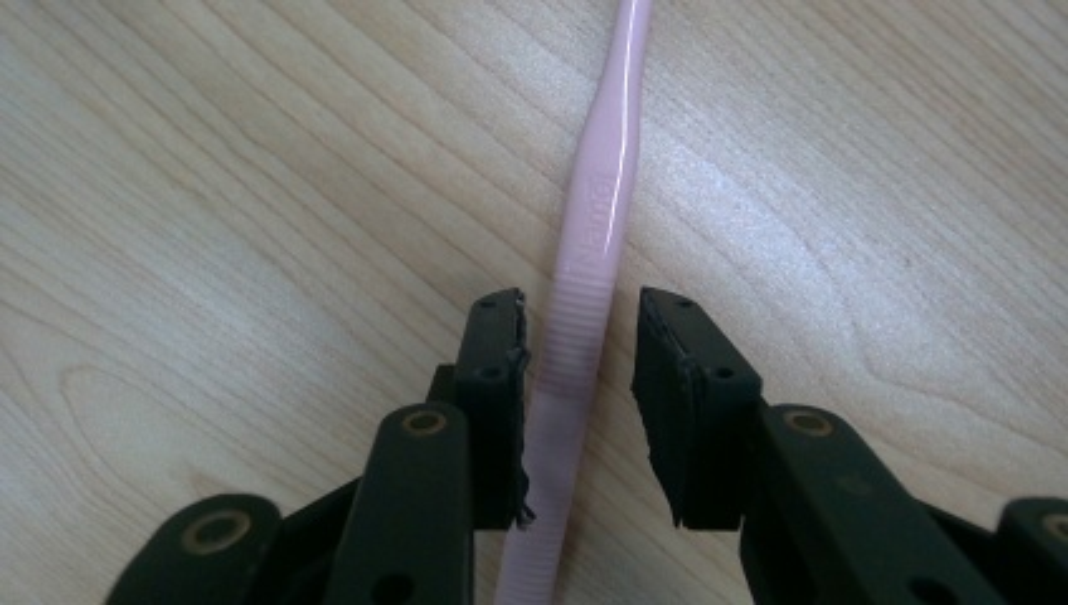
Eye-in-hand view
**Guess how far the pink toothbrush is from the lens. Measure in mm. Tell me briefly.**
About 117 mm from the camera.

